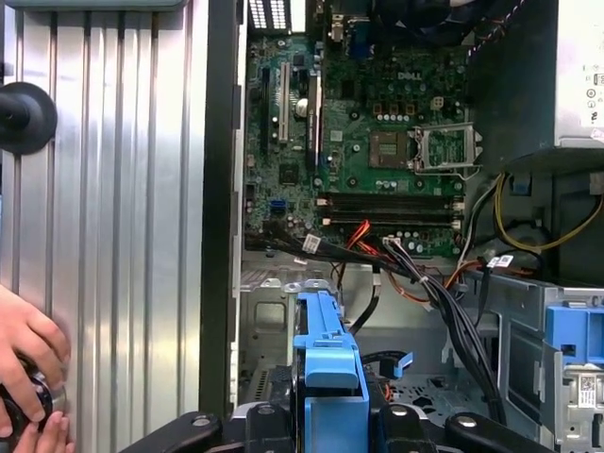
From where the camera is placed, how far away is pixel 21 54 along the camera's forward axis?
0.437 meters

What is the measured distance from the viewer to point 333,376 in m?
0.120

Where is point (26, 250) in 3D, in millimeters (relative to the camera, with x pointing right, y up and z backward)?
(-322, -24, -437)

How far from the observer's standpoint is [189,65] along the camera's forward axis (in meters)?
0.435

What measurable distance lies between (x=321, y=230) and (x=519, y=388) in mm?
232

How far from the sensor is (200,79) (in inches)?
17.13

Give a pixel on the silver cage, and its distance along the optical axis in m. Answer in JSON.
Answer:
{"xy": [274, 312], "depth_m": 0.433}

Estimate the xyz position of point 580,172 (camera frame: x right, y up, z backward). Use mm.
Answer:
(284, 59, -375)

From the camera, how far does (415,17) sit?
0.331 m

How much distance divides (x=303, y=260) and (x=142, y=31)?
1.080ft

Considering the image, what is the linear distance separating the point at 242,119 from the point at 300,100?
16.2 centimetres

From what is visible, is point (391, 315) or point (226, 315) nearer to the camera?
point (226, 315)

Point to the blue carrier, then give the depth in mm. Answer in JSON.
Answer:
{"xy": [326, 377], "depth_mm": 120}

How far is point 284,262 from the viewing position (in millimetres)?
430

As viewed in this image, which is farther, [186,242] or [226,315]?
[186,242]

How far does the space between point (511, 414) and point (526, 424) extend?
0.018 m

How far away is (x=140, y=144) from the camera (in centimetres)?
43.4

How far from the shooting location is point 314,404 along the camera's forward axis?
12.0cm

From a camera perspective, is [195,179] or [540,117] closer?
[540,117]
